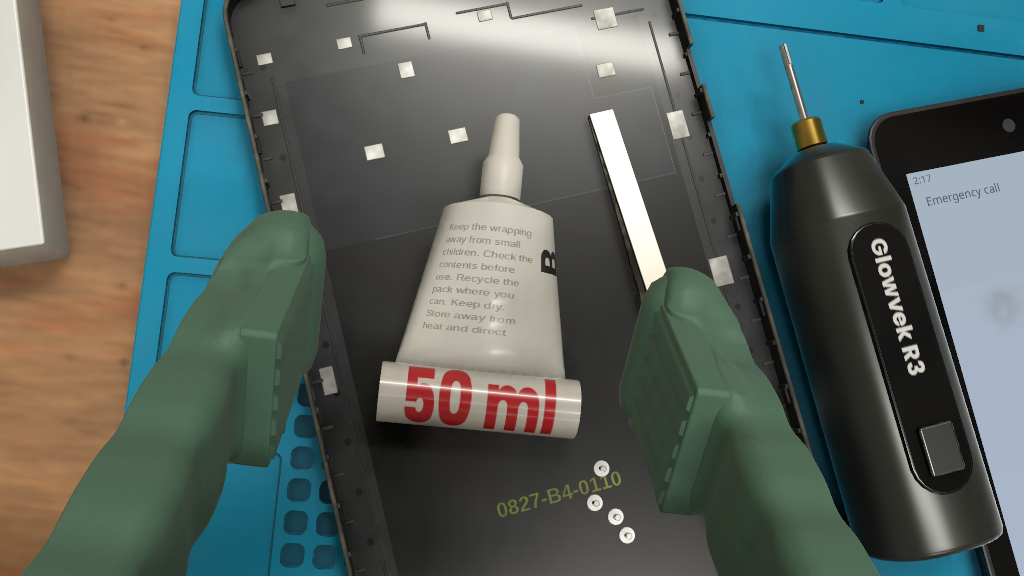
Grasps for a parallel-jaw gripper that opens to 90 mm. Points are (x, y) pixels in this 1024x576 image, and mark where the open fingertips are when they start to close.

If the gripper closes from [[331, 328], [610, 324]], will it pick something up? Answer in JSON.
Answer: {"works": true}

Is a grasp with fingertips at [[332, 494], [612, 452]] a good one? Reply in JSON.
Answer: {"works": false, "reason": "slips"}

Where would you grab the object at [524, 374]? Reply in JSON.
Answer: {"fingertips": [[466, 487], [500, 169]]}

